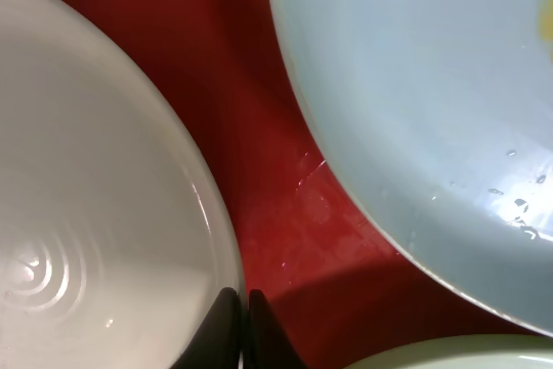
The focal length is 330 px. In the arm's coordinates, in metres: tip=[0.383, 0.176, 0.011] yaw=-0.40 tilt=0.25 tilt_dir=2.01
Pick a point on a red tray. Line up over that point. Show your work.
Red tray: at (274, 185)
Spot straight below the gripper: (249, 275)
Error right in the image: about 0.007 m
Error up in the image: about 0.031 m
Image right, in the arm's axes = (cos(yaw), sin(yaw)) = (cos(-0.40), sin(-0.40)) = (0.921, -0.389)
Image up, in the arm's axes = (-sin(yaw), cos(yaw)) = (0.389, 0.921)
Move = error right * image right + error up * image up = 0.007 * (0.921, -0.389) + 0.031 * (0.389, 0.921) = (0.019, 0.026) m
Target = tip + move = (0.383, 0.176) + (0.019, 0.026) = (0.402, 0.202) m
Distance to move = sqrt(0.019^2 + 0.026^2) = 0.032 m
Lined up already (within 0.02 m)? 0.032 >= 0.02, so no
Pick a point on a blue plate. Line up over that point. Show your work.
Blue plate: at (428, 134)
Spot straight below the gripper: (249, 275)
Error right in the image: about 0.046 m
Error up in the image: about 0.049 m
Image right, in the arm's axes = (cos(yaw), sin(yaw)) = (cos(-0.40), sin(-0.40)) = (0.921, -0.389)
Image up, in the arm's axes = (-sin(yaw), cos(yaw)) = (0.389, 0.921)
Move = error right * image right + error up * image up = 0.046 * (0.921, -0.389) + 0.049 * (0.389, 0.921) = (0.061, 0.027) m
Target = tip + move = (0.383, 0.176) + (0.061, 0.027) = (0.444, 0.203) m
Distance to move = sqrt(0.061^2 + 0.027^2) = 0.067 m
Lined up already (within 0.02 m)? 0.067 >= 0.02, so no
